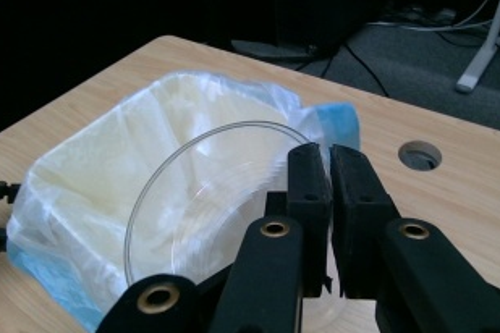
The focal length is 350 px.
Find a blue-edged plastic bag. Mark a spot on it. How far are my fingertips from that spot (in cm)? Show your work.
Where the fingertips would meet: at (321, 170), depth ~ 11.2 cm
Blue-edged plastic bag: at (78, 243), depth ~ 20.5 cm
Ahead = object depth - fingertip depth = 20.5 - 11.2 = 9.3 cm
Right of the fingertips ~ -13.5 cm
Down from the fingertips ~ 4.8 cm
Total distance = sqrt(ahead**2 + right**2 + down**2) = sqrt(9.3**2 + (-13.5)**2 + 4.8**2) = 17.1 cm
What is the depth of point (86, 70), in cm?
115.7
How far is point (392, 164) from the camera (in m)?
0.411
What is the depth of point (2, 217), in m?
0.407
